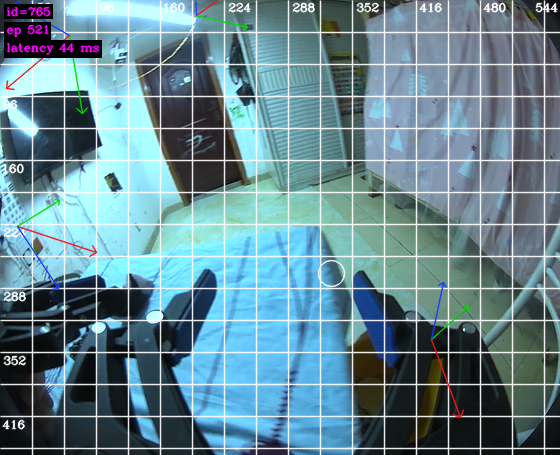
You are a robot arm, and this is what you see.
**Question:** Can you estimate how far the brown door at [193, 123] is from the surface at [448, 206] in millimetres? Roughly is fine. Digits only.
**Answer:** 2604

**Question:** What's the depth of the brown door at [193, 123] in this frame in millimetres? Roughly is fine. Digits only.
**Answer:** 2218

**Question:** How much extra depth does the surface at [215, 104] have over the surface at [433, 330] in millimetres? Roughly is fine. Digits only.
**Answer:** 2141

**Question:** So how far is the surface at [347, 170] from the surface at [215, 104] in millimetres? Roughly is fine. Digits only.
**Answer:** 1717

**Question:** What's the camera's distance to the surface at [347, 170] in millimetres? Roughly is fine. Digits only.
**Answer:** 2217

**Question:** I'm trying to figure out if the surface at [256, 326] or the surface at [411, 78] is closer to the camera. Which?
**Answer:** surface at [256, 326]

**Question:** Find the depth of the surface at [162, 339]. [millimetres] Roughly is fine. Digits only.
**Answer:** 61

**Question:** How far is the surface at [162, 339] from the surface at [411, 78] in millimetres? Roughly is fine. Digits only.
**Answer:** 1505

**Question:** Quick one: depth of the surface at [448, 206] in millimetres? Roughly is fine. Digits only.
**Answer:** 925

